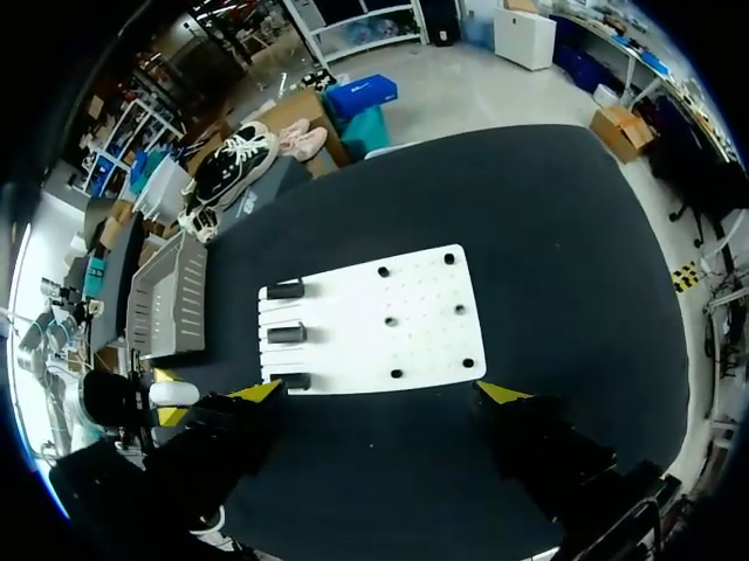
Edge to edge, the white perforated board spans 0.158 m.
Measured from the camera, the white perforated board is 0.291 m away.
